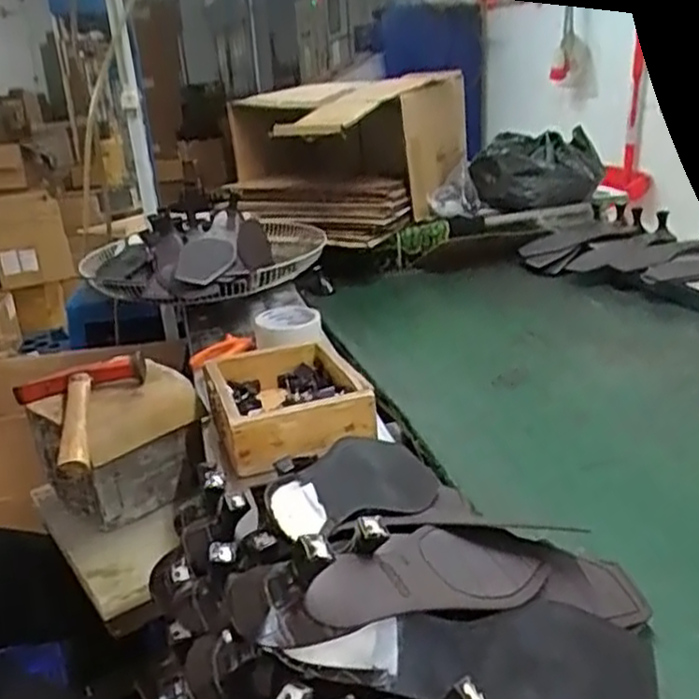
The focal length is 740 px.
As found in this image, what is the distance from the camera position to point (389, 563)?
1.429 feet

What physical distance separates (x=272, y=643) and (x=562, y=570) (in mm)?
248

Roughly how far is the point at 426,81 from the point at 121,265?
85.4 centimetres

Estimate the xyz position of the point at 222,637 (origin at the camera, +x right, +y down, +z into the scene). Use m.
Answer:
(-0.075, 0.171, 0.438)

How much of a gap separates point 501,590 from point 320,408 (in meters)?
0.33

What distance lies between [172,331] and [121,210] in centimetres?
57.6

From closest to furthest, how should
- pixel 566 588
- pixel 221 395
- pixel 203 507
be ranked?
pixel 566 588 < pixel 203 507 < pixel 221 395

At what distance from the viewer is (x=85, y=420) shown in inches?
31.65

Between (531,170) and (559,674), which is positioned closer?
(559,674)

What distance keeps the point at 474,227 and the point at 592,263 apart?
0.40m

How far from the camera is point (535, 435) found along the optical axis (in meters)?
0.81

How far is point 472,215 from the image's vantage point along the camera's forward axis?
5.810 feet

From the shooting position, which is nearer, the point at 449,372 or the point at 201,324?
the point at 449,372

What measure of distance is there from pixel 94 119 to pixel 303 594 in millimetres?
1612

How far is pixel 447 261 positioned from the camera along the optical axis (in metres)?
1.70

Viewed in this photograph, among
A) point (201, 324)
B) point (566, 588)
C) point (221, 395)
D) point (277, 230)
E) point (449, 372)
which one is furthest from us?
point (277, 230)

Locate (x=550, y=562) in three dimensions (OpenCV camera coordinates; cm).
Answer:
(14.3, 15.1, 52.6)

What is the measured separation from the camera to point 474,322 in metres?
1.24

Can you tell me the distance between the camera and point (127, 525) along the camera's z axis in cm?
90.2

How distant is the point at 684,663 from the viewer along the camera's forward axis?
0.51m

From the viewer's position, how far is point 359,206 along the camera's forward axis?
1.59 meters

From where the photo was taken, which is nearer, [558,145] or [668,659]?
[668,659]

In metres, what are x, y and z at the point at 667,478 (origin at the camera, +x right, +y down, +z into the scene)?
(0.305, 0.124, 0.708)
